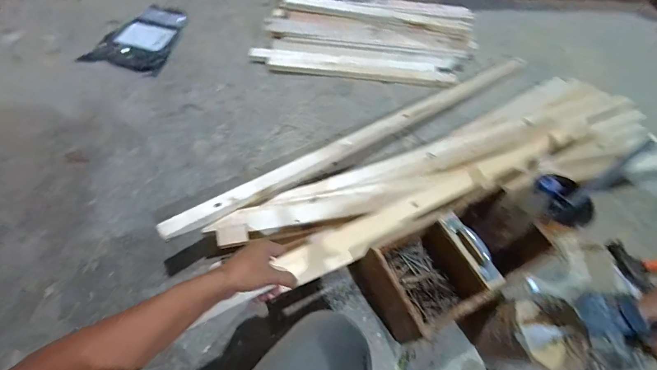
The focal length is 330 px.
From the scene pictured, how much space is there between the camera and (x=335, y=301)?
2.142 ft

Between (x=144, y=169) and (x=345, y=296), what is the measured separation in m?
0.565

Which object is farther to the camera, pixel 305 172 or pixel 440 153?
pixel 440 153

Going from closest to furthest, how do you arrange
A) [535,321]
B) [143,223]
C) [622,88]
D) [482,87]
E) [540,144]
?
[535,321]
[143,223]
[540,144]
[482,87]
[622,88]

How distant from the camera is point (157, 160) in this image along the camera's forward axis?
80.4 cm

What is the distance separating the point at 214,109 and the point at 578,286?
98.8 cm

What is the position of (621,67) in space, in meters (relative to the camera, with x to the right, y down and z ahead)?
(1.127, -0.452, 1.256)

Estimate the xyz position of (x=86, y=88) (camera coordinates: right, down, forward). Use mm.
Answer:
(-680, -271, 919)

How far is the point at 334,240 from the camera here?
564 mm

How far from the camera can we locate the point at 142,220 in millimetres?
721

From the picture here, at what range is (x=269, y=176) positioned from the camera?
70.5 centimetres

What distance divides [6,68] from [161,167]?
2.090ft

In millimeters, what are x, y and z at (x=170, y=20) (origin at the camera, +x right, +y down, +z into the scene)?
(-526, -547, 1090)

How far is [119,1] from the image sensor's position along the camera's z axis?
3.802ft

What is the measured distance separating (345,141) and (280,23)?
20.14 inches

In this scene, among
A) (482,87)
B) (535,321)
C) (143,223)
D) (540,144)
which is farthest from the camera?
(482,87)

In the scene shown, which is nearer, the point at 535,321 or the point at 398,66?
the point at 535,321

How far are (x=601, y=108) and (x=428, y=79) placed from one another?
52.0 centimetres

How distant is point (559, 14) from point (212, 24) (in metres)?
1.379

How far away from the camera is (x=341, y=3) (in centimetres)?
109.4

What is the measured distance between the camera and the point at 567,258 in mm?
761

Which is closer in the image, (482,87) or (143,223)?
(143,223)

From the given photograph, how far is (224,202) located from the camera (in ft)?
2.141
